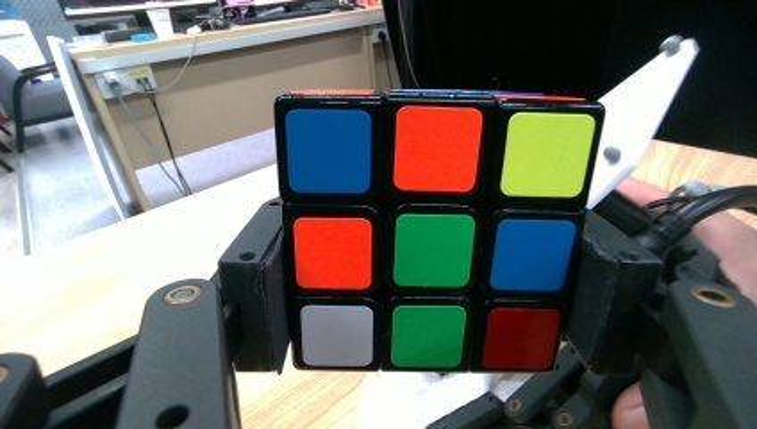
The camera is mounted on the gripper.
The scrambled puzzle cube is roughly 6.4 centimetres across.
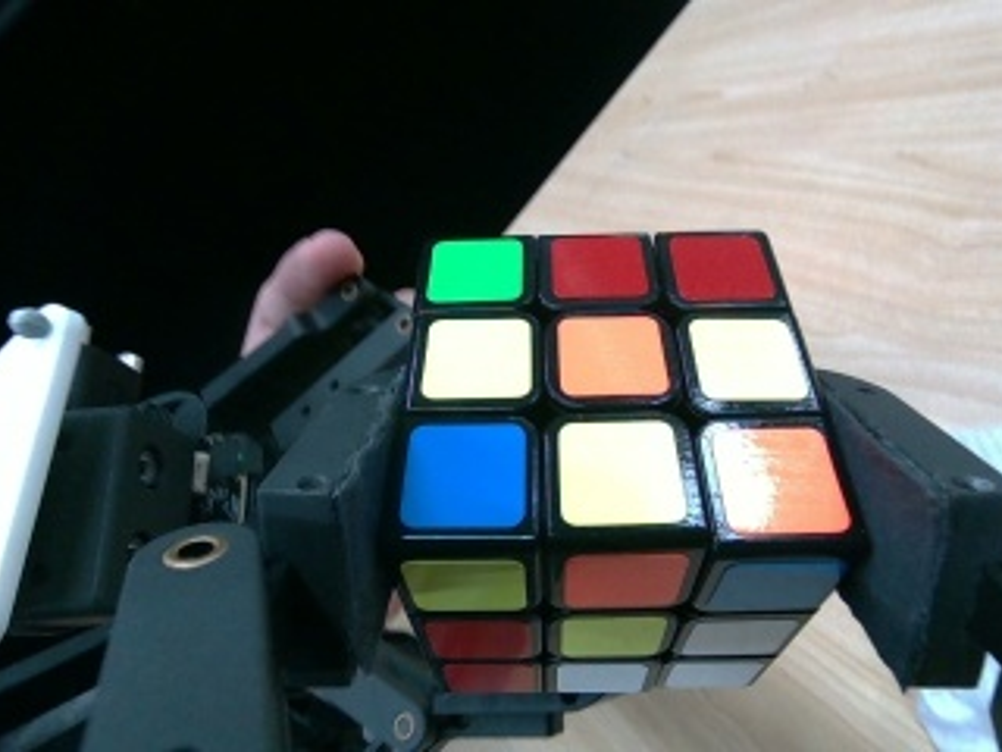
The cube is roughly 5.3 centimetres across.
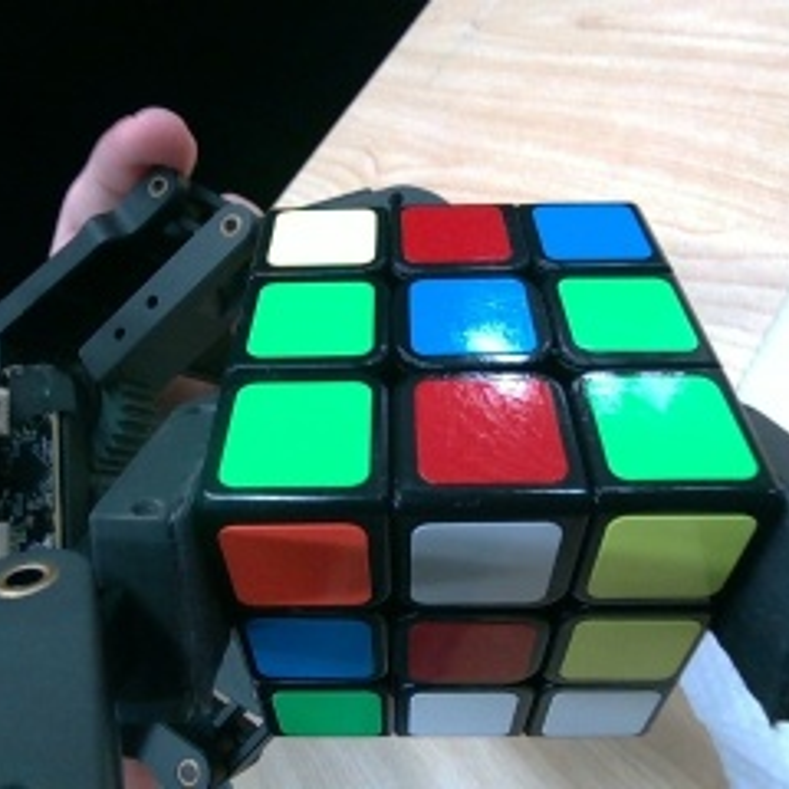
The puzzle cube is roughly 5.6 centimetres across.
